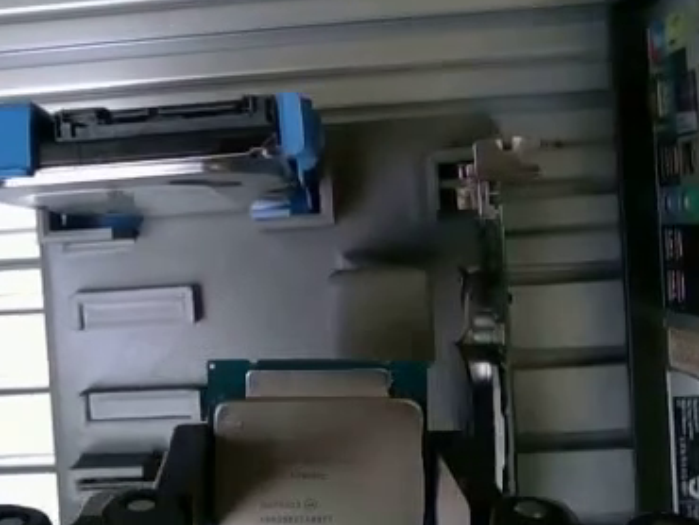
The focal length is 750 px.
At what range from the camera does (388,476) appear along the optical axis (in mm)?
138

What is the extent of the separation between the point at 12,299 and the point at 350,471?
269 mm

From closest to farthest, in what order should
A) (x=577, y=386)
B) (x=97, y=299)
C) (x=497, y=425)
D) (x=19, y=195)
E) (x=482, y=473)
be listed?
(x=482, y=473), (x=19, y=195), (x=497, y=425), (x=97, y=299), (x=577, y=386)

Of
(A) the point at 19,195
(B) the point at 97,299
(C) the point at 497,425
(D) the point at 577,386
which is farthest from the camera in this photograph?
(D) the point at 577,386

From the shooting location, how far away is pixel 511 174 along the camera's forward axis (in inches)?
8.99

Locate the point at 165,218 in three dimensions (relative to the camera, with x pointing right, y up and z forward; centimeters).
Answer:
(-8.6, 2.1, 34.1)

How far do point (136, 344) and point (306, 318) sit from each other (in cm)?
8.0

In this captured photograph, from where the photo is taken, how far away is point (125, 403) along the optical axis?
1.095ft

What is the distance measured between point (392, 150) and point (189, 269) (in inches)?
4.28

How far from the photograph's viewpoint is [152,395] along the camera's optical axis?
333 millimetres

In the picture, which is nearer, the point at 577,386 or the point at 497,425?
the point at 497,425

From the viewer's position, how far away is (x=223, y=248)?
343 millimetres

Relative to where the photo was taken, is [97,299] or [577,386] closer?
[97,299]

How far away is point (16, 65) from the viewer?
34.3 centimetres

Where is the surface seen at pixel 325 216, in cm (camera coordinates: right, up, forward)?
(-1.0, 1.9, 30.8)

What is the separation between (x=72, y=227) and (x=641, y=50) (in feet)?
0.854

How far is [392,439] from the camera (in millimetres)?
138

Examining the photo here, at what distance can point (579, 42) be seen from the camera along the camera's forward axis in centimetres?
35.1

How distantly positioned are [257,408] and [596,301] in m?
0.255

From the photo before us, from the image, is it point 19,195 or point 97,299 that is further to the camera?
point 97,299

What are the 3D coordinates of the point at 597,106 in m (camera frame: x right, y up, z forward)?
(0.112, 0.071, 0.353)

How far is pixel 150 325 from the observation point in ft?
1.103

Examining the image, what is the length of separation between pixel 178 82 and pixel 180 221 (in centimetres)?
6.7
